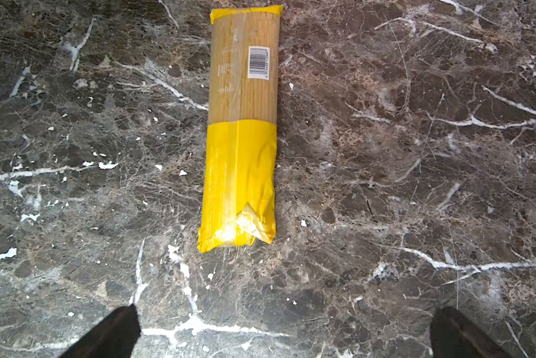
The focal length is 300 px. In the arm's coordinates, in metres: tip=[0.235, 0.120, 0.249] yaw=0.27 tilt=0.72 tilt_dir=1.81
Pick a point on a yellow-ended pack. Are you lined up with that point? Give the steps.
Yellow-ended pack: pixel (238, 207)
Going straight down, the gripper lands at: (273, 259)
Gap right in the image ≈ -0.037 m
Gap up in the image ≈ 0.051 m
Image right, in the arm's axes = (cos(yaw), sin(yaw)) = (cos(0.27), sin(0.27)) = (0.964, 0.267)
Image up, in the arm's axes = (-sin(yaw), cos(yaw)) = (-0.267, 0.964)
Move = gap right * image right + gap up * image up = -0.037 * (0.964, 0.267) + 0.051 * (-0.267, 0.964) = (-0.049, 0.039) m
Target = tip + move = (0.235, 0.120) + (-0.049, 0.039) = (0.186, 0.159) m
Distance to move = sqrt((-0.049)^2 + 0.039^2) = 0.063 m
Lined up (within 0.02 m)? 0.063 >= 0.02, so no
